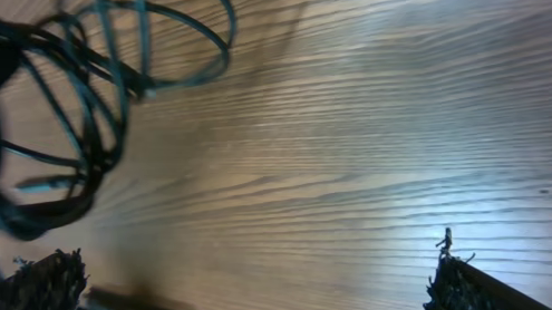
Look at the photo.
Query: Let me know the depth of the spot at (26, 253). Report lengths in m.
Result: 0.694m.
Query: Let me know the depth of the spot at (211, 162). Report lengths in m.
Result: 0.341m.
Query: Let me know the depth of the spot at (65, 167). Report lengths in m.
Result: 0.478m.
